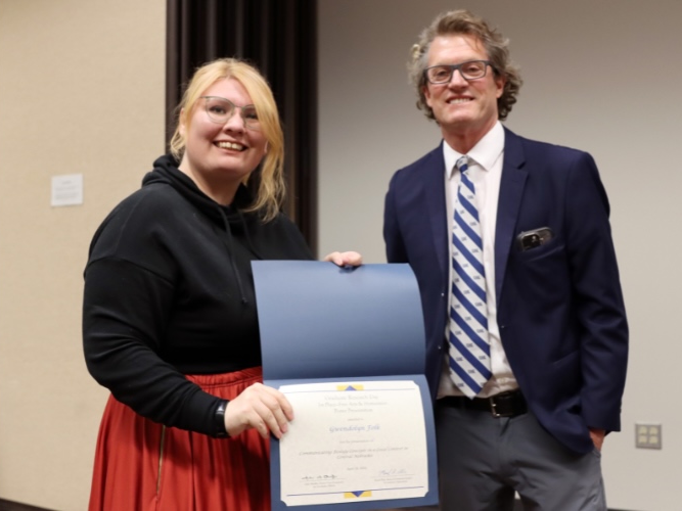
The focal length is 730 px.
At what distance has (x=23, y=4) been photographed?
139 inches

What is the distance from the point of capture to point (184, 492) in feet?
4.17

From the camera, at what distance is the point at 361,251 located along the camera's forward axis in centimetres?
407

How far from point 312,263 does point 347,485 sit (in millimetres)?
411

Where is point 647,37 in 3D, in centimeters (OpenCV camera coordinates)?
(143, -101, 336)

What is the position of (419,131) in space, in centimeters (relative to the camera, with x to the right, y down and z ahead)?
(42, -66, 388)

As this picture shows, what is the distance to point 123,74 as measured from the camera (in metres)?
3.22

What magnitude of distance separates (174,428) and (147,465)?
3.1 inches

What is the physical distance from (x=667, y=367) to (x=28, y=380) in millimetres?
2990

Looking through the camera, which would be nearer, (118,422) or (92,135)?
(118,422)

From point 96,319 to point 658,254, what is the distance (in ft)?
9.29

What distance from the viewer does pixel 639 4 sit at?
337 centimetres

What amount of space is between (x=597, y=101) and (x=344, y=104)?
1.37 m

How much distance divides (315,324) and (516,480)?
659 mm

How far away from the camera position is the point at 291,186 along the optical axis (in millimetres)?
3848

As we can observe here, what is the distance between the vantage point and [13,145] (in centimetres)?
358

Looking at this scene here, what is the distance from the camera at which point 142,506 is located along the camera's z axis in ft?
4.17

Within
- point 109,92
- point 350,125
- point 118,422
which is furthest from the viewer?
point 350,125

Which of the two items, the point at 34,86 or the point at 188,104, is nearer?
the point at 188,104

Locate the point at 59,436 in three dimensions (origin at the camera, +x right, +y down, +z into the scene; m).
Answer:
(-1.30, 0.84, 3.37)

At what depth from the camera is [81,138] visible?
3339 mm

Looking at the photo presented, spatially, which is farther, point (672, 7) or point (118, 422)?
point (672, 7)

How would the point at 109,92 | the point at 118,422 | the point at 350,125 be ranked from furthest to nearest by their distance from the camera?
the point at 350,125, the point at 109,92, the point at 118,422
